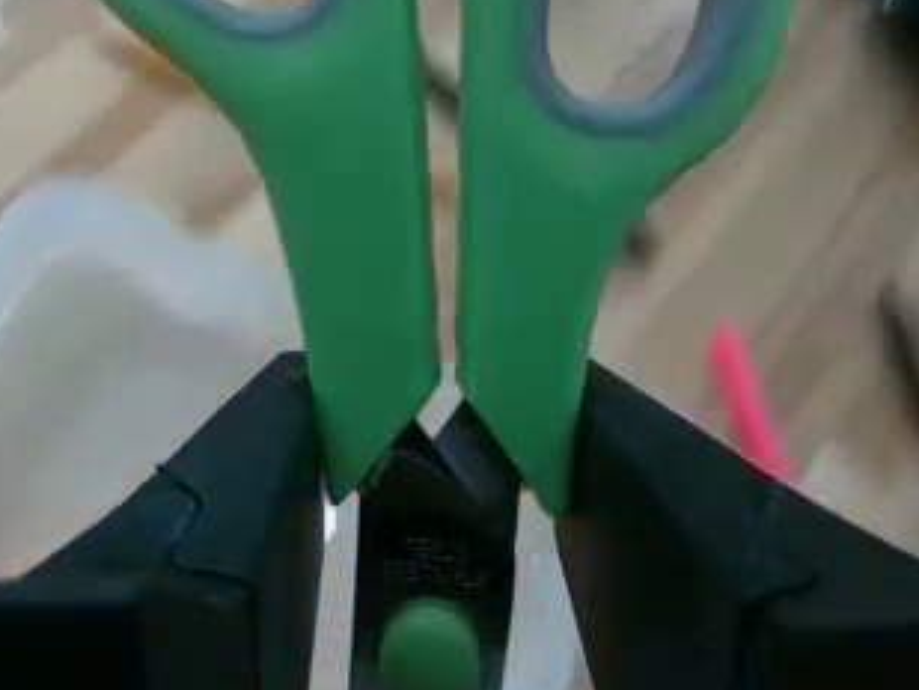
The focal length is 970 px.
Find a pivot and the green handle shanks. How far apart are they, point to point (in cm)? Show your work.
Pivot: at (426, 649), depth ≈ 9.6 cm
Green handle shanks: at (364, 292), depth ≈ 9.4 cm
Offset across the image ≈ 3.6 cm
Depth offset = 9.6 - 9.4 = 0.2 cm
Total distance = √(offset across the image² + depth offset²) = √(3.6² + 0.2²) = 3.6 cm
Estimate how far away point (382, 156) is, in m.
0.09
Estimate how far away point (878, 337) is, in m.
0.41
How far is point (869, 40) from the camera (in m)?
0.47
